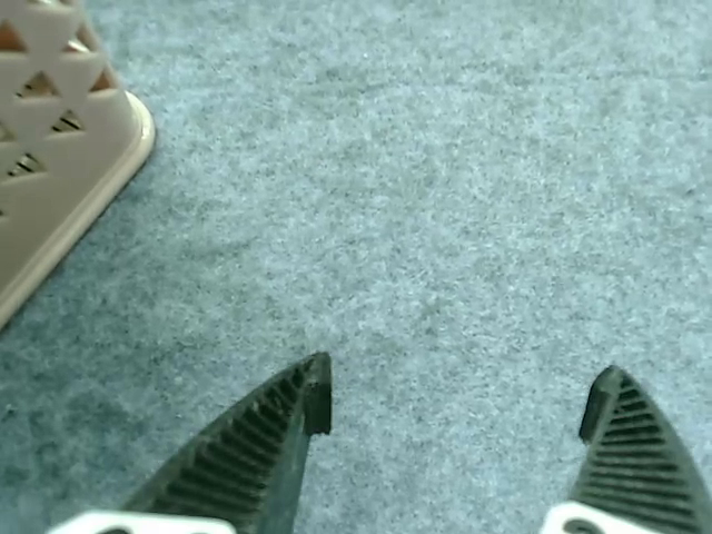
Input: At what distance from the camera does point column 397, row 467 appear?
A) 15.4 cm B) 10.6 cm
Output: A)
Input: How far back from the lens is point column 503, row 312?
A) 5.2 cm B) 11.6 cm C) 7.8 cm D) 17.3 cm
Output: D)
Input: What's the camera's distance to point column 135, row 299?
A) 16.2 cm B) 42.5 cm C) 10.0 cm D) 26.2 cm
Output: A)
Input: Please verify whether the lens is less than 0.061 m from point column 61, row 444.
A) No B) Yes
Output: A)
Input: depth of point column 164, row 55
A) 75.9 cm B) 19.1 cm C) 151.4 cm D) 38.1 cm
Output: B)
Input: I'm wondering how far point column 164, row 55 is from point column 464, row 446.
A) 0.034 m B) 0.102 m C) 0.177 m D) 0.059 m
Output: C)
